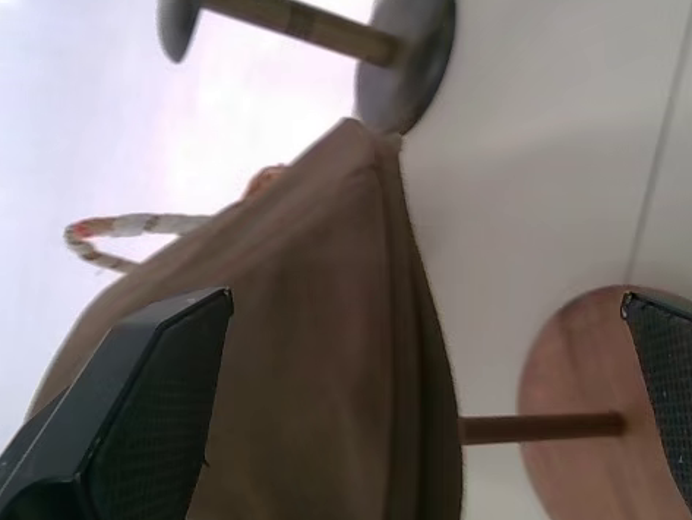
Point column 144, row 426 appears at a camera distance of 3 inches.
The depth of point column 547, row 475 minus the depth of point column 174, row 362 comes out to 9 inches.
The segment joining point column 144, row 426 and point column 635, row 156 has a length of 12 inches.
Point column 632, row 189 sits 12 inches from the camera.
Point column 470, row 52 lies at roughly 18 inches from the camera.
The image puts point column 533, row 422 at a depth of 10 inches.
